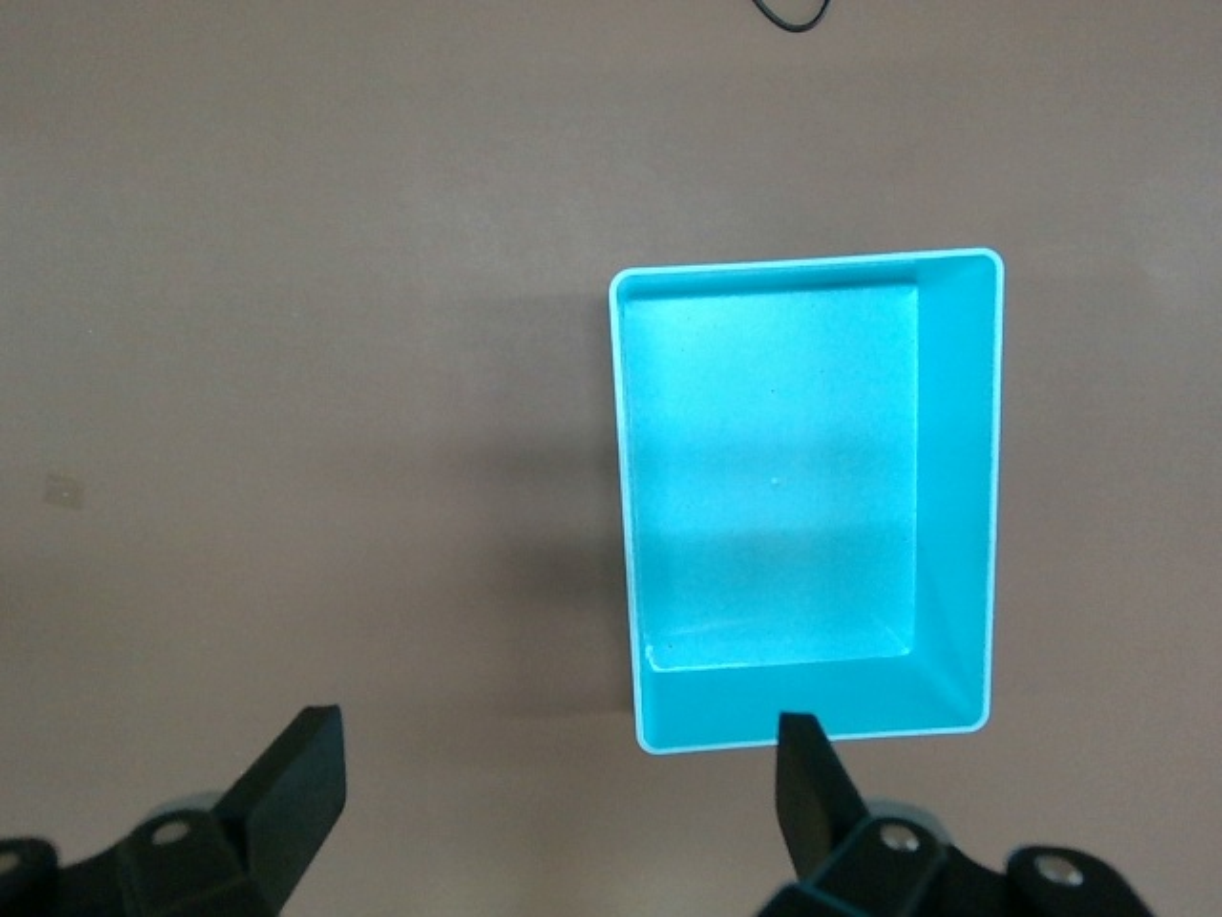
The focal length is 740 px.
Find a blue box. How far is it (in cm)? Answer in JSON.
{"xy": [808, 405], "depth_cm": 55.7}
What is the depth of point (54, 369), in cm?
54.3
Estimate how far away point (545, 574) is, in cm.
57.7
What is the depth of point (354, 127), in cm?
51.7
